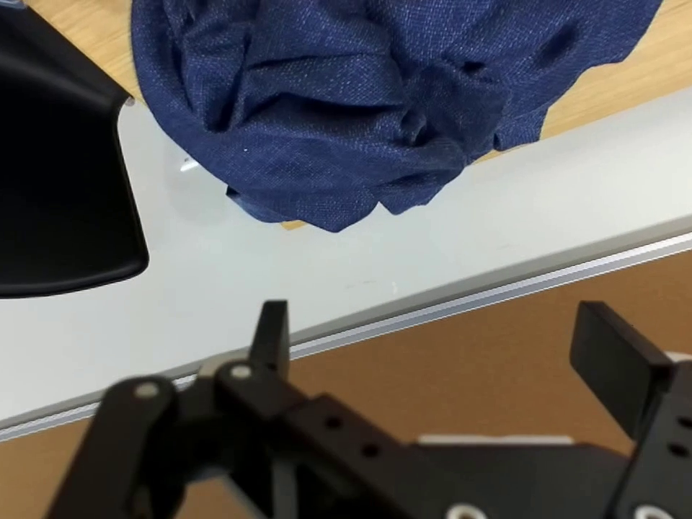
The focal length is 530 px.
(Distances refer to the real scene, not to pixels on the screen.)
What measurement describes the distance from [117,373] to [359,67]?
0.691 metres

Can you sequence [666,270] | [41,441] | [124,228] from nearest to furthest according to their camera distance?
[666,270] < [124,228] < [41,441]

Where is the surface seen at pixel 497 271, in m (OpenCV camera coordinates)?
(0.203, 0.016, 0.721)

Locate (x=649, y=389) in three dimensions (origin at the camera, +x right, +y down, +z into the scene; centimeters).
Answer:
(7.1, 3.0, 12.6)

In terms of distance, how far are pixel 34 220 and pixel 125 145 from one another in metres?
0.358

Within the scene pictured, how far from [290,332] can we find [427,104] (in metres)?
0.440

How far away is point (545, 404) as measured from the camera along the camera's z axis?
61.1 cm

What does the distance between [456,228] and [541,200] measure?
11.9 centimetres

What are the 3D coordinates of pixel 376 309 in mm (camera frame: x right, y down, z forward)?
(43, 71, 755)

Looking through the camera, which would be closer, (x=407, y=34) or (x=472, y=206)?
(x=407, y=34)

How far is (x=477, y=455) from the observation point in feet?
0.306

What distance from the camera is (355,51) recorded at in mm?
385

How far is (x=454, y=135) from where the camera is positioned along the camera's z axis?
1.549 feet

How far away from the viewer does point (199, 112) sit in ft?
1.488

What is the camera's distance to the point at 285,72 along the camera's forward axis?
405 mm

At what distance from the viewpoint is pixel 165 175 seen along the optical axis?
971 millimetres

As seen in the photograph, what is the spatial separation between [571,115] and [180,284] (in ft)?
2.087

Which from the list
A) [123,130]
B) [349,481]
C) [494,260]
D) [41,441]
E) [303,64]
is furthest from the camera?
[123,130]

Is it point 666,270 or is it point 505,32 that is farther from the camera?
point 666,270

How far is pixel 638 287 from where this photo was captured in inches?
25.31

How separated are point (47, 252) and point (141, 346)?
0.230 meters

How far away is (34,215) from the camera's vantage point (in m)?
0.710

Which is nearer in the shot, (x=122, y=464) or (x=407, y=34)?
(x=122, y=464)
